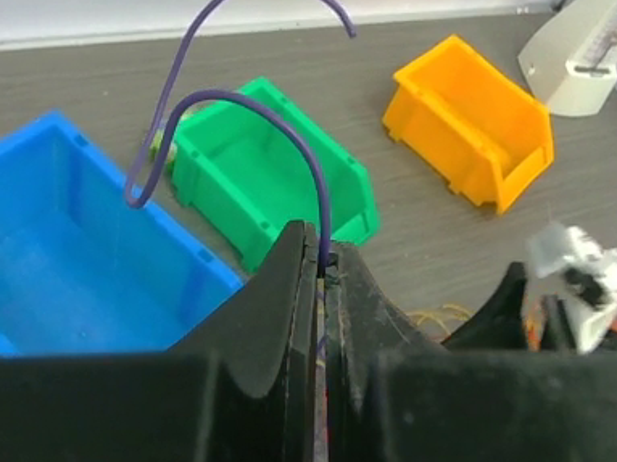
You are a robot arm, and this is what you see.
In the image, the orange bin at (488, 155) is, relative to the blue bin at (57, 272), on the right.
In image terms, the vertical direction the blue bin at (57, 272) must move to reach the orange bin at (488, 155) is up.
